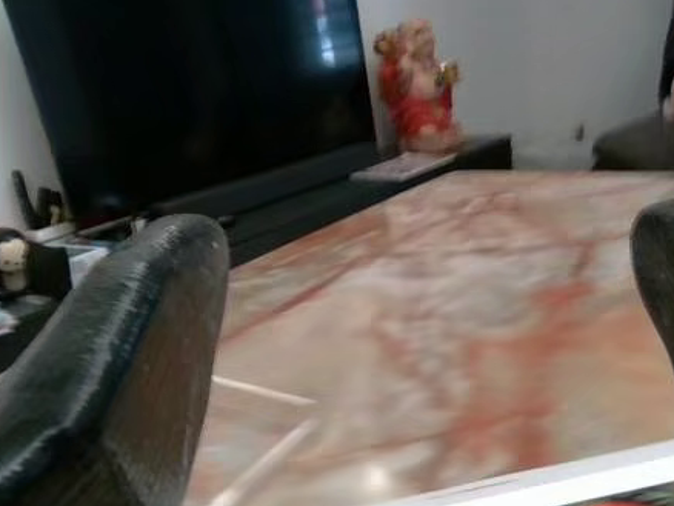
Of the spot at pixel (119,289) and the spot at pixel (336,463), the lower depth value goes to the spot at pixel (119,289).
Of the spot at pixel (265,300) and the spot at pixel (387,343), the lower depth value goes to the spot at pixel (387,343).
Of the spot at pixel (233,469) and the spot at pixel (487,194), the lower depth value goes to the spot at pixel (233,469).
